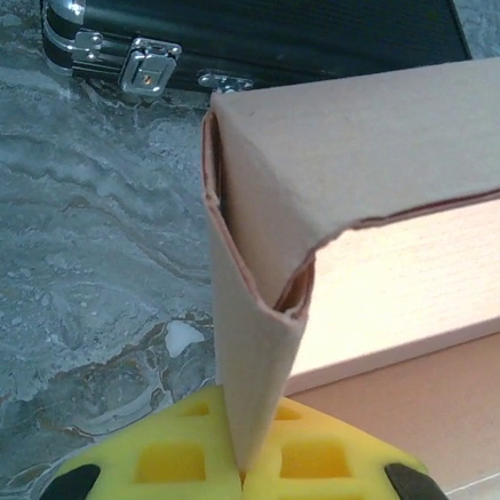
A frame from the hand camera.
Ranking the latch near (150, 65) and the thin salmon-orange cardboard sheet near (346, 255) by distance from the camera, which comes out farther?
Looks like the latch.
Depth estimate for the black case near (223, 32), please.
I'd estimate 23.9 cm.
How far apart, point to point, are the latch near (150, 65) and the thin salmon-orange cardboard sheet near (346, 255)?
I'd say 18.0 cm.
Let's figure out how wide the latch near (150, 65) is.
The latch near (150, 65): about 2.6 cm.
